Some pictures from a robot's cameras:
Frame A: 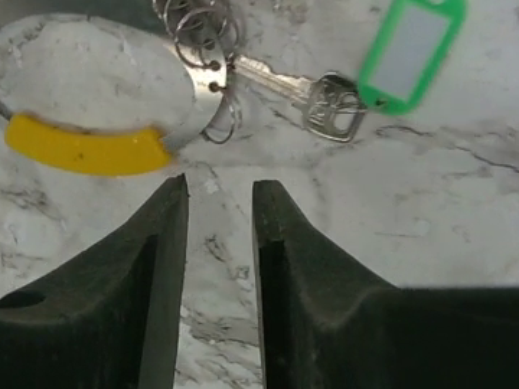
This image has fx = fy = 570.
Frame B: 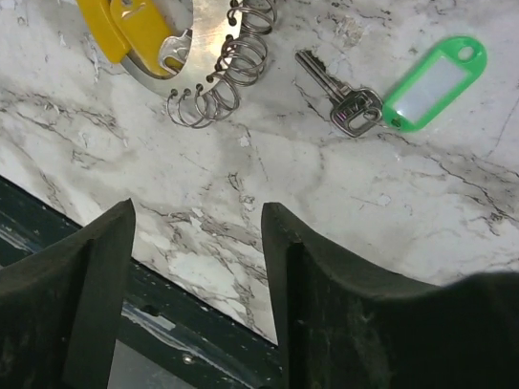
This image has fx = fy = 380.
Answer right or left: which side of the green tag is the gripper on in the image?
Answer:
left
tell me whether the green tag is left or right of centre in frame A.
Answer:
right
